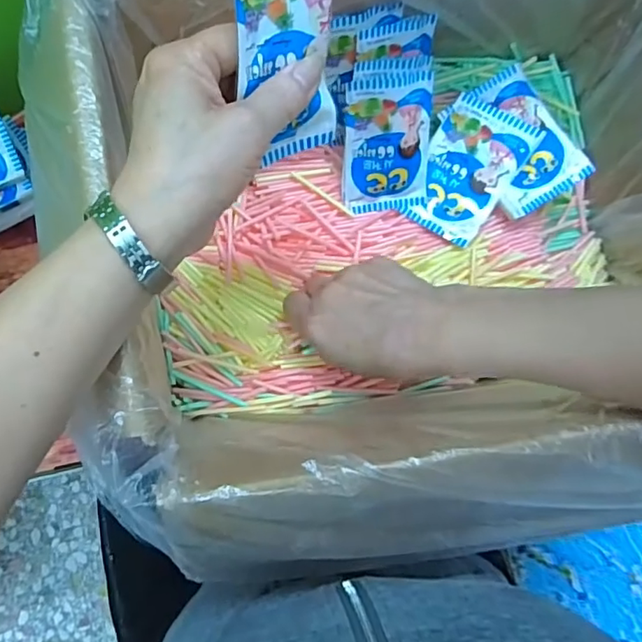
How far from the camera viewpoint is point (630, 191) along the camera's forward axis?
0.481 meters

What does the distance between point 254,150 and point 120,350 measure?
11.3 cm

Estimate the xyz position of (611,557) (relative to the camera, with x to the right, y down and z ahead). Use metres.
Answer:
(0.379, 0.315, 0.877)

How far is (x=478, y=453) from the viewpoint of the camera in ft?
0.909

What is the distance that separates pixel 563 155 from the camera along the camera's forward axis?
47.3cm

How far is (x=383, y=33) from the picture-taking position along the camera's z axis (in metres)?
0.396

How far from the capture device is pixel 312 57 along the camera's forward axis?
25.7 centimetres

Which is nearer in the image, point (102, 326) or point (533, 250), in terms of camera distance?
point (102, 326)

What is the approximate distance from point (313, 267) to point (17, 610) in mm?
1025

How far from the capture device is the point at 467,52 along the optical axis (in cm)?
47.5

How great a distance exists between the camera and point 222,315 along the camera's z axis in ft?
1.361

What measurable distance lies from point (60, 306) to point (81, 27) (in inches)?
6.57

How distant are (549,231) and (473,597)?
331 millimetres

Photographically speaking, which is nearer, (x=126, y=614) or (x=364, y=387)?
(x=364, y=387)

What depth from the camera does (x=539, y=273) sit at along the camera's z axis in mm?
479

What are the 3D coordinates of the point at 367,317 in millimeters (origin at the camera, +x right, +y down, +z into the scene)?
(24, -4, 350)

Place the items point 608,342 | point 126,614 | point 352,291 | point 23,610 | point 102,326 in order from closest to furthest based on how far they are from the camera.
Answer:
point 102,326 → point 608,342 → point 352,291 → point 126,614 → point 23,610

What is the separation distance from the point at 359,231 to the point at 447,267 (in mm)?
78

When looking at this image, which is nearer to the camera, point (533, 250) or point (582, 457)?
point (582, 457)

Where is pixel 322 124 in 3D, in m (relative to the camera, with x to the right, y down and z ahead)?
(-0.002, -0.107, 0.292)

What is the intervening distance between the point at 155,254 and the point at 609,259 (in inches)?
16.54

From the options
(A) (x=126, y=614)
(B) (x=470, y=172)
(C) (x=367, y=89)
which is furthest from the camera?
(A) (x=126, y=614)

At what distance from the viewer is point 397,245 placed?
1.477 ft
